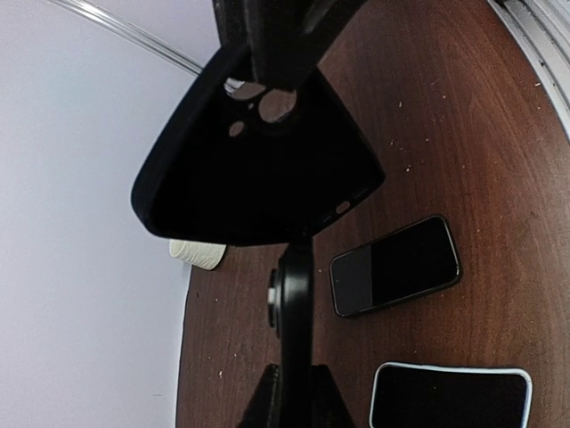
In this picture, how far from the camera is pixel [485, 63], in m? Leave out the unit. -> 0.281
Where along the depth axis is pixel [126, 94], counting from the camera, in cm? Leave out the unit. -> 64.6
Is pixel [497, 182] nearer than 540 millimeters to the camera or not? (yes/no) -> Yes.
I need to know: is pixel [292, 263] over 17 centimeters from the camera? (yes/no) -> No.
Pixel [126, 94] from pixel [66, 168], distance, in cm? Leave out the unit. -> 25.7
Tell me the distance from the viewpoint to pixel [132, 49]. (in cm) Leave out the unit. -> 67.0
